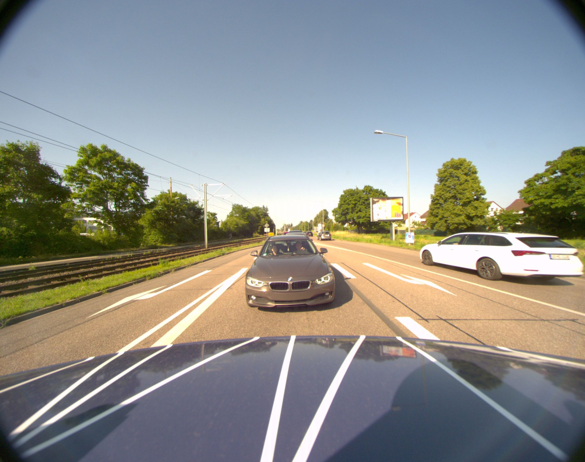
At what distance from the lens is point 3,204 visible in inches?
577

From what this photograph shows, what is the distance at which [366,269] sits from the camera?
8827 mm

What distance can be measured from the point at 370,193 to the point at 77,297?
201ft

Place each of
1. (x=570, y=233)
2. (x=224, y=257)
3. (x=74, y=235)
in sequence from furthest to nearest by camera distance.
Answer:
1. (x=570, y=233)
2. (x=74, y=235)
3. (x=224, y=257)

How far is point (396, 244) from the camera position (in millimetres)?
19256

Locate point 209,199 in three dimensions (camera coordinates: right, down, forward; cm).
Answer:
(-937, -380, 2289)

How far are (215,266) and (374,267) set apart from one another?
7.89m

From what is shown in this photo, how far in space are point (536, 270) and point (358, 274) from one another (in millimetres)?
4502

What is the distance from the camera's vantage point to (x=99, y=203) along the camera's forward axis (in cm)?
2246

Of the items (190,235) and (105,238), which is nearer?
(105,238)

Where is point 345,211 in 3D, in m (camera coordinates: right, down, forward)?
(15.06, -6.40, 59.95)

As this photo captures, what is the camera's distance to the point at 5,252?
14.7 m

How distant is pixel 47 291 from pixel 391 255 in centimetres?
1593

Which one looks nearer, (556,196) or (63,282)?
(63,282)

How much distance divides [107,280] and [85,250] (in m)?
18.0

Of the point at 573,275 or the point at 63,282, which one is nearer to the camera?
the point at 573,275

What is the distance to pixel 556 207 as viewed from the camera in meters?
24.0

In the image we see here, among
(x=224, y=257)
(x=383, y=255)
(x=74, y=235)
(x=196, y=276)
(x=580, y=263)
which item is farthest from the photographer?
(x=74, y=235)

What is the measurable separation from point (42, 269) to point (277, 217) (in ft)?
227

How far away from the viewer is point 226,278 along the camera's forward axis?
7.97m

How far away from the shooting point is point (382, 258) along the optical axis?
39.7 ft

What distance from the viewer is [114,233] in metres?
23.8

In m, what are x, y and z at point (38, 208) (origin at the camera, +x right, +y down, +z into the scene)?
(-20.48, -2.01, 16.51)
